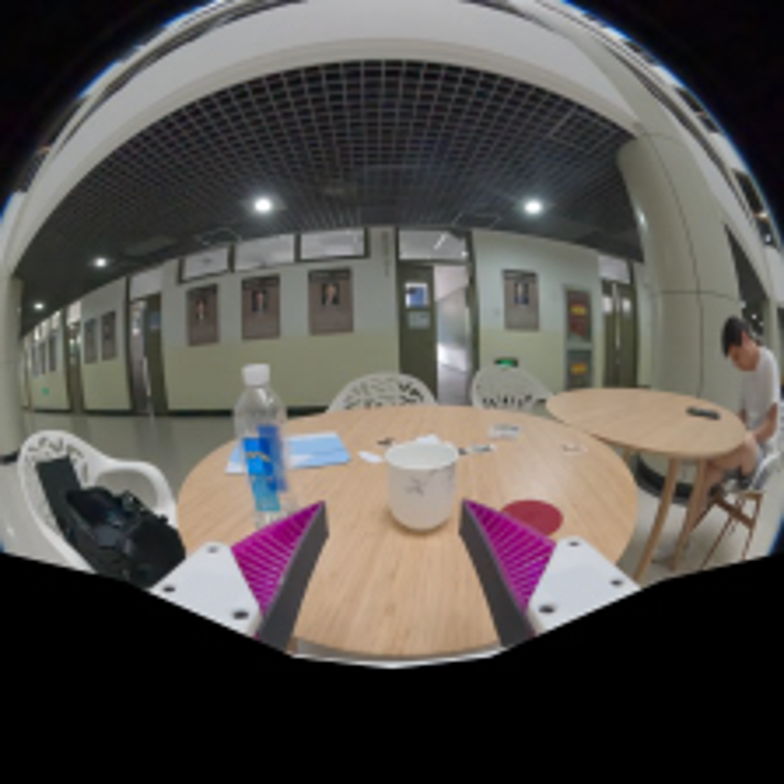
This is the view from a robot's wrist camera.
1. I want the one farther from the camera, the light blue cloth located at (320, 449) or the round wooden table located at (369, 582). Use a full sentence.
From the camera's viewpoint, the farther of the light blue cloth located at (320, 449) and the round wooden table located at (369, 582) is the light blue cloth.
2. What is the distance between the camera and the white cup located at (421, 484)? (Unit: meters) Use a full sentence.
The white cup located at (421, 484) lies at roughly 0.349 meters from the camera.
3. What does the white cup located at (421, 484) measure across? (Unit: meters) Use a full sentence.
The real-world width of the white cup located at (421, 484) is close to 0.077 meters.
